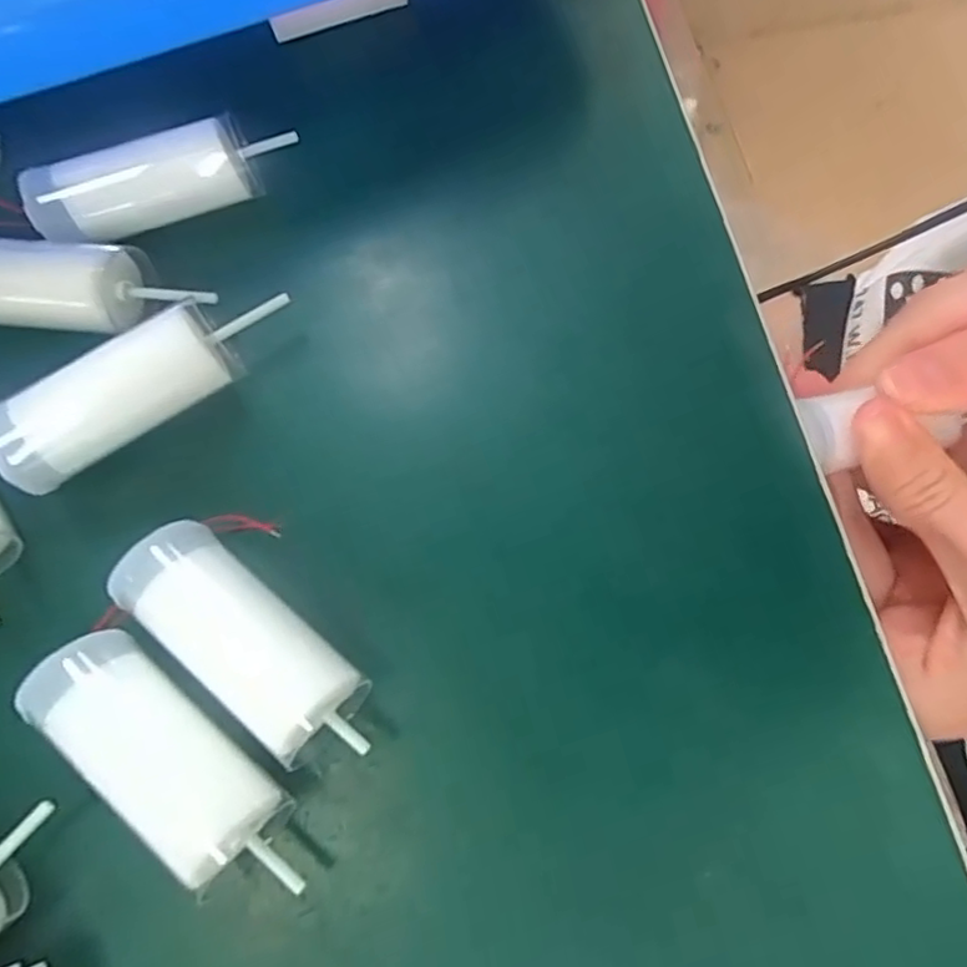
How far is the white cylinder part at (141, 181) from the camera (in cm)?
17.7
